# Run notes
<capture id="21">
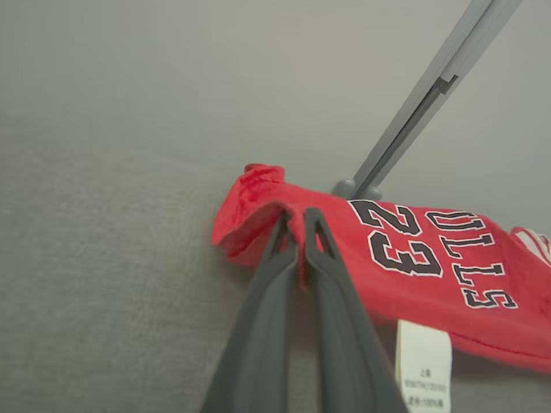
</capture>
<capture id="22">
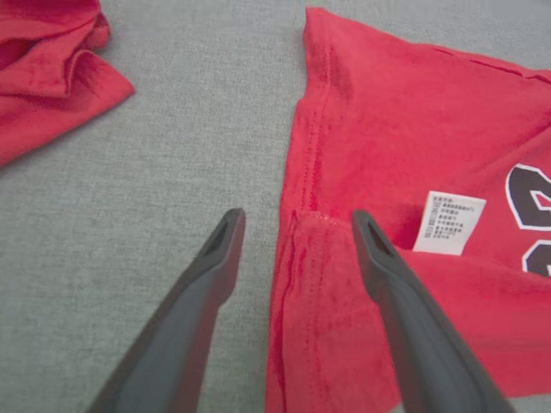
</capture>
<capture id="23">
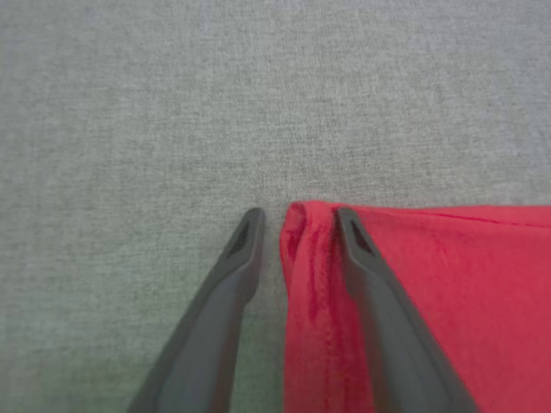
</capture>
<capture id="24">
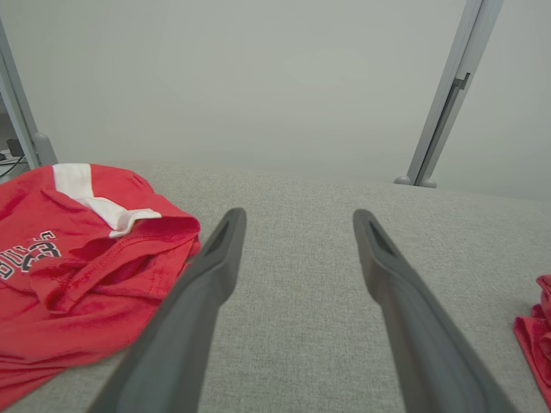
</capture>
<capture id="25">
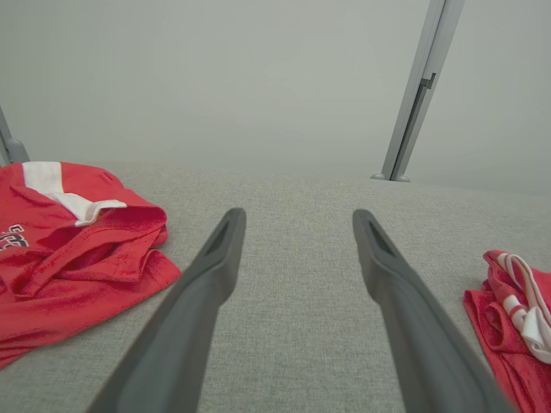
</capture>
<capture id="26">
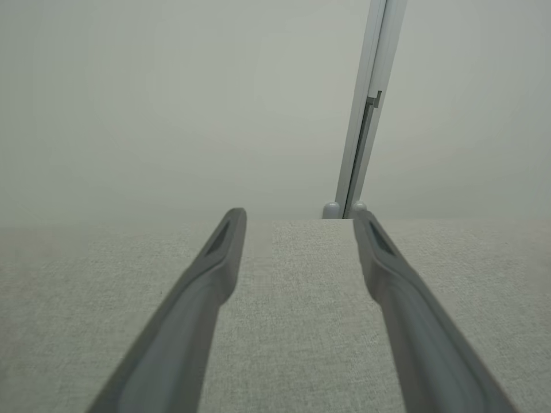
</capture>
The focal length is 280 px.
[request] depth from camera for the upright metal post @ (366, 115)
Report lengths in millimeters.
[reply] 591 millimeters.
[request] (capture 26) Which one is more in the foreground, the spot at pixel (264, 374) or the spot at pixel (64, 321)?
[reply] The spot at pixel (264, 374) is nearer.
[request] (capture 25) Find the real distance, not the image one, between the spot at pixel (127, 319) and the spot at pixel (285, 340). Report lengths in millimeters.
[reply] I'd say 114 millimeters.
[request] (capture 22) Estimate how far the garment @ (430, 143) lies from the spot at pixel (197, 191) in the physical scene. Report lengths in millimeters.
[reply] About 143 millimeters.
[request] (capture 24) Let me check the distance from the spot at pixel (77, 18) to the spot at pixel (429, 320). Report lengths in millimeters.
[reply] Straight line: 818 millimeters.
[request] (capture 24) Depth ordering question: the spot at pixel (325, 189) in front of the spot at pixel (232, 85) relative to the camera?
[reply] Yes
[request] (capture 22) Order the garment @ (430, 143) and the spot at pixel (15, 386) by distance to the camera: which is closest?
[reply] The spot at pixel (15, 386) sits closer.
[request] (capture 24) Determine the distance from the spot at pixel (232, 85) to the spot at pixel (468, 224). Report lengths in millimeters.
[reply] Just about 545 millimeters.
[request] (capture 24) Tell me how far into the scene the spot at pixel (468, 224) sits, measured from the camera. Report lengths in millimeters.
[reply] Approximately 320 millimeters.
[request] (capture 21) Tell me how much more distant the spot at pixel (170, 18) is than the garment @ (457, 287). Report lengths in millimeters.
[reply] The spot at pixel (170, 18) is farther by 151 millimeters.
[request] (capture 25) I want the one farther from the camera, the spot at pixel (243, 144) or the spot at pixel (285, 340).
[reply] I'd go with the spot at pixel (243, 144).
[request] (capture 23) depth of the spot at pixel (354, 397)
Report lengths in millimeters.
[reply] It's about 86 millimeters away.
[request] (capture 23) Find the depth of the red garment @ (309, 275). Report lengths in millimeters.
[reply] Maybe 93 millimeters.
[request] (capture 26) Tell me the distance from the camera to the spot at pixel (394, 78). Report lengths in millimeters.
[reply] Looks like 536 millimeters.
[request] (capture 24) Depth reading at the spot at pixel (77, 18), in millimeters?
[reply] Roughly 601 millimeters from the viewpoint.
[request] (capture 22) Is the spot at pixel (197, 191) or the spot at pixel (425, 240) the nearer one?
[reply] The spot at pixel (425, 240) is nearer the lens.
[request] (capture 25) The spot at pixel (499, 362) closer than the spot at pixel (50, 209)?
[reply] Yes
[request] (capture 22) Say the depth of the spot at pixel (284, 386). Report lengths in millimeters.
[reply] It's about 118 millimeters away.
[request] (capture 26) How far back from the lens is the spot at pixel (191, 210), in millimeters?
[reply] I'd estimate 651 millimeters.
